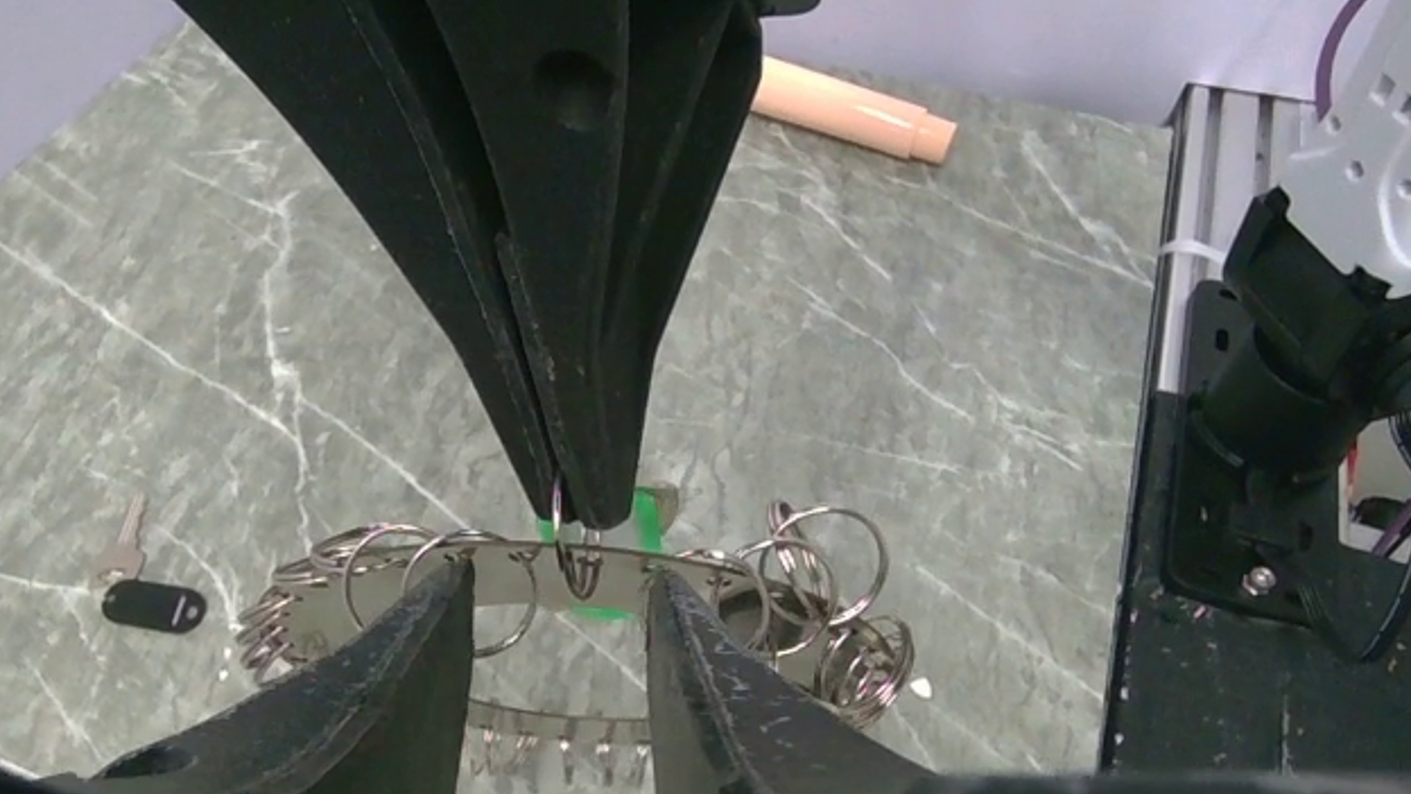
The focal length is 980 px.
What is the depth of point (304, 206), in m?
0.611
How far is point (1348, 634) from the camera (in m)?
0.412
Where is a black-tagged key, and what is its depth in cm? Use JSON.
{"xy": [152, 605], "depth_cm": 45.3}
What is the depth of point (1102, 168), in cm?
59.6
